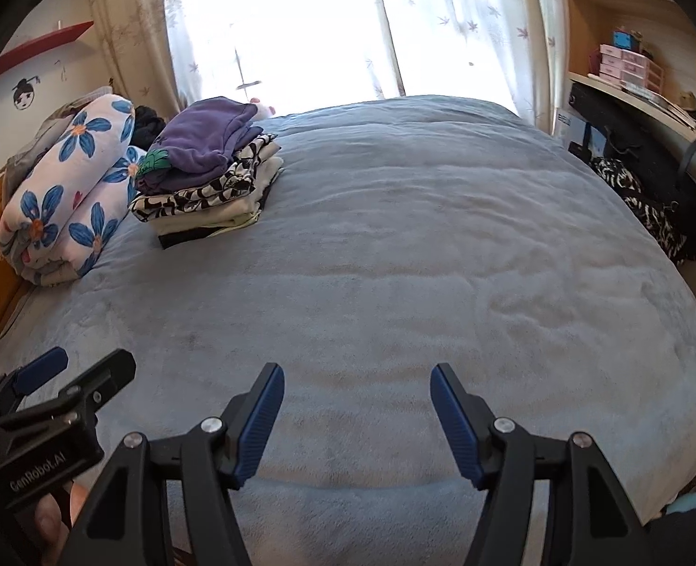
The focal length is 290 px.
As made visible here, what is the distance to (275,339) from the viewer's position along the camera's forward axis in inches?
13.70

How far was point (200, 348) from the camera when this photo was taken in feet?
1.15

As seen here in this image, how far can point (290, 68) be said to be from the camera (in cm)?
110.2

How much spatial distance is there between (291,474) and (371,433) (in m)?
0.09

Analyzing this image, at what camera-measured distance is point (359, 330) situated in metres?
0.34

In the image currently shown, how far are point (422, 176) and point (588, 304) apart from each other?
41.9 centimetres

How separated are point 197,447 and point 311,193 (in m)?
0.58

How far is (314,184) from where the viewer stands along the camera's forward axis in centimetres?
62.0

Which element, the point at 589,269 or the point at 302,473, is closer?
the point at 302,473

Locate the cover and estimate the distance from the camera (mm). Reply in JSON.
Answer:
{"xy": [403, 251], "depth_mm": 431}

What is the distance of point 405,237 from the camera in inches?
17.83

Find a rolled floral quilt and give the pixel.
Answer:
(70,185)

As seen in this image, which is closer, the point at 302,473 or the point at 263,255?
the point at 302,473

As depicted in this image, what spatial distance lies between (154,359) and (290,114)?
1.24 m

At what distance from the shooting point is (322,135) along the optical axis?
0.81 metres

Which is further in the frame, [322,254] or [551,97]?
[551,97]

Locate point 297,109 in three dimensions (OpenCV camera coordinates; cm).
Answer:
(-25.8, -87.7, 125.0)

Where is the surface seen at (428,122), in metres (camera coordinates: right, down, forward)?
(0.261, -0.534, 0.822)

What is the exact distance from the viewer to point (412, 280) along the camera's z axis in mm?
388
